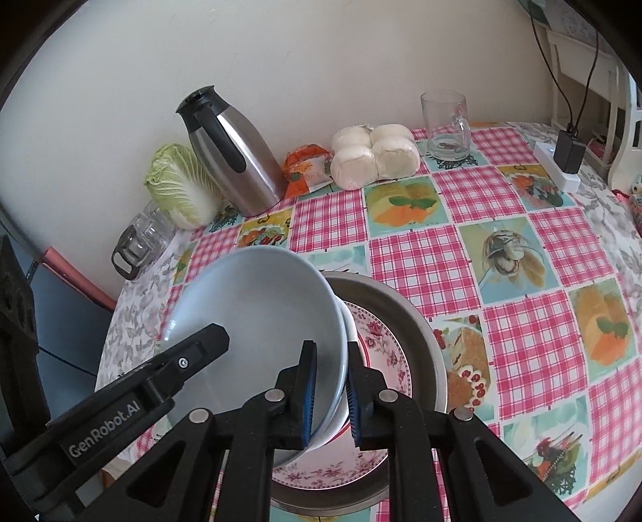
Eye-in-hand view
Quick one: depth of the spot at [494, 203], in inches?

11.2 inches.

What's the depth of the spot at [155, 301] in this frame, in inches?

18.4 inches.

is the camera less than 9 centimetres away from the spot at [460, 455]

Yep.

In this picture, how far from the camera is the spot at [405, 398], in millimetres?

74 millimetres.

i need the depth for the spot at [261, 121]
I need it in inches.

18.6 inches.

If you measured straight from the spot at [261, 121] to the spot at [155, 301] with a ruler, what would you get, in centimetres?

48.3 centimetres.

